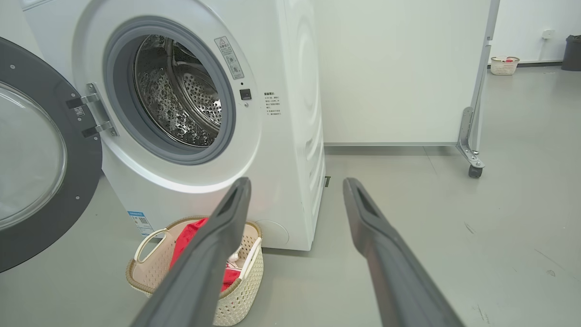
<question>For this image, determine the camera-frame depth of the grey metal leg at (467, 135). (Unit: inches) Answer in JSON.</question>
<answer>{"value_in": 39.3}</answer>
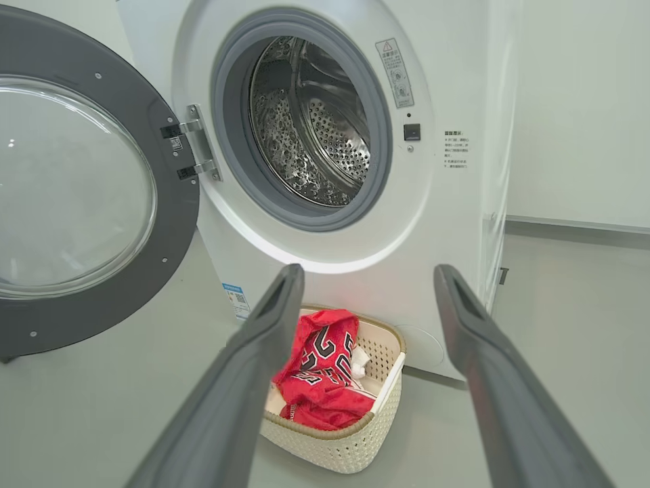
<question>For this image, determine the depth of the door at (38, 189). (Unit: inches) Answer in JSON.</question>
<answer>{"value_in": 16.9}</answer>
